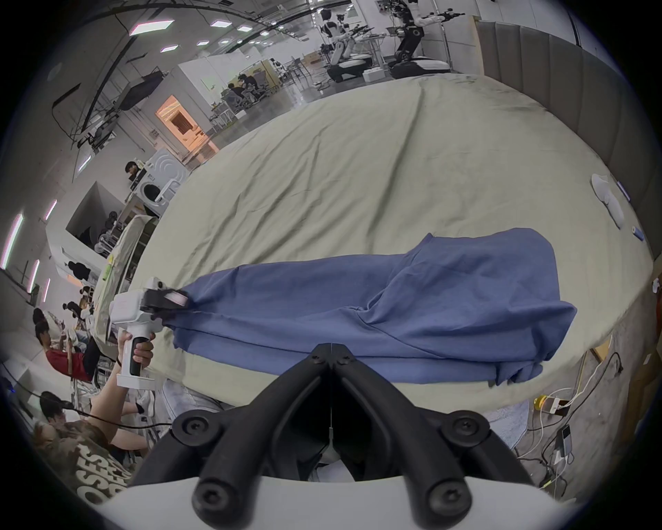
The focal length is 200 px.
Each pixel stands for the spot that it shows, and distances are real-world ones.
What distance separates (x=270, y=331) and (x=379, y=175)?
1.000 feet

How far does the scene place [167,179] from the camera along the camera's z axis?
1887mm

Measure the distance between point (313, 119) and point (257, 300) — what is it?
0.674 m

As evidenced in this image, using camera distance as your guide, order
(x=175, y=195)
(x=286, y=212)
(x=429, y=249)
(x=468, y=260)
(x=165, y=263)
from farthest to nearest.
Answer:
(x=175, y=195)
(x=165, y=263)
(x=286, y=212)
(x=429, y=249)
(x=468, y=260)

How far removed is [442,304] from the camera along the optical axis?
0.581ft

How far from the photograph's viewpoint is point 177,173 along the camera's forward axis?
2.062m

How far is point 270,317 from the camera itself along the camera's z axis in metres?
0.247

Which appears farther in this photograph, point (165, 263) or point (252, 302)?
point (165, 263)

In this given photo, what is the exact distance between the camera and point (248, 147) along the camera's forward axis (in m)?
0.702

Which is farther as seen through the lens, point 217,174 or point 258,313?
point 217,174

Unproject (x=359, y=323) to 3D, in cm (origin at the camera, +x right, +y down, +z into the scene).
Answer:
(3.0, 6.2, 20.2)

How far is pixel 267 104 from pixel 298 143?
207.45 inches

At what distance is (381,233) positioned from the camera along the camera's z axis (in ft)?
0.864

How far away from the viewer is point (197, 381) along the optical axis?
25.8 cm

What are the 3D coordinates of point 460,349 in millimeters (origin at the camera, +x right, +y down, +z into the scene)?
(124, 81, 151)

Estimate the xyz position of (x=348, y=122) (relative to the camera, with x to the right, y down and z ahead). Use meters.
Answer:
(0.052, -0.420, 0.479)

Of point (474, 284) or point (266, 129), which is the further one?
point (266, 129)

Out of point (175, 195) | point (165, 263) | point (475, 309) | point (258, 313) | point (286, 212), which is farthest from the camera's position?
point (175, 195)

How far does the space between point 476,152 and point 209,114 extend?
752.7 centimetres

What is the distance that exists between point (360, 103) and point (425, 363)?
0.774 metres

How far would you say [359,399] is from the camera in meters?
0.063

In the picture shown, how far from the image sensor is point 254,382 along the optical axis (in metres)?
0.225

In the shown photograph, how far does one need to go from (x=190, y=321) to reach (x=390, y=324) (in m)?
0.332
